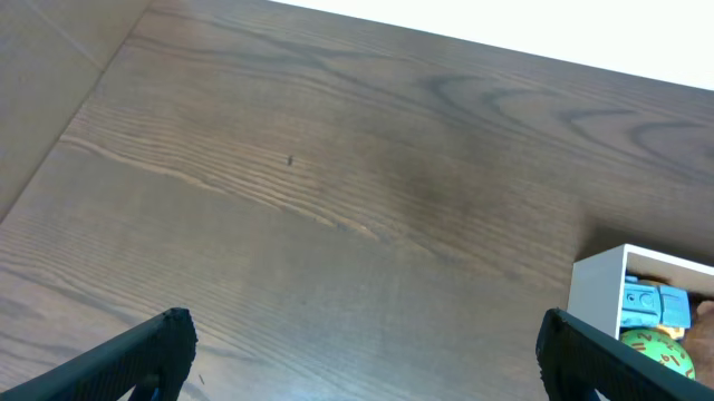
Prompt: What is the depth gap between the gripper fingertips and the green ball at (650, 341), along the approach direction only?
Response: 18 centimetres

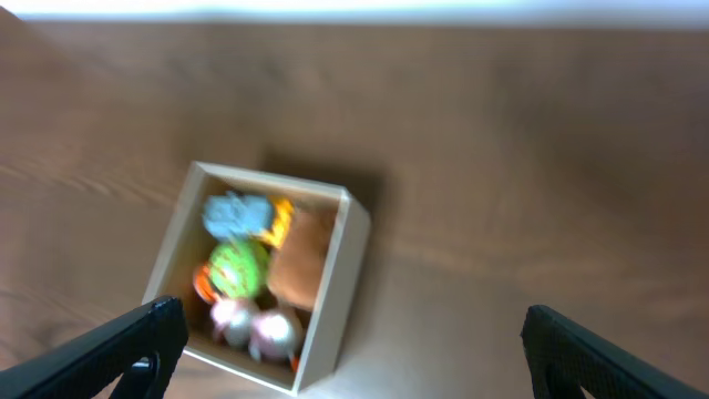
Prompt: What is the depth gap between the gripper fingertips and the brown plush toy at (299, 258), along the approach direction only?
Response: 23 centimetres

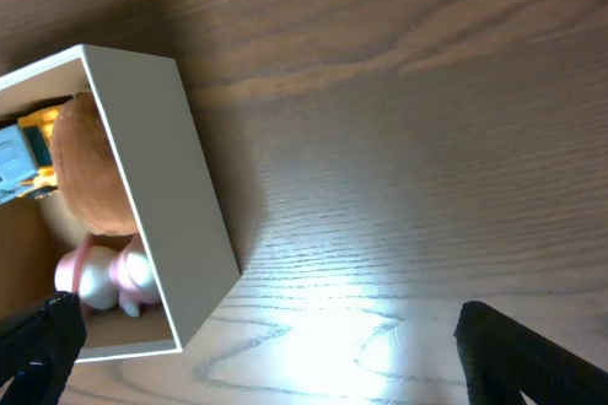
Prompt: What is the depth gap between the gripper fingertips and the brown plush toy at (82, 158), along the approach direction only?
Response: 16 centimetres

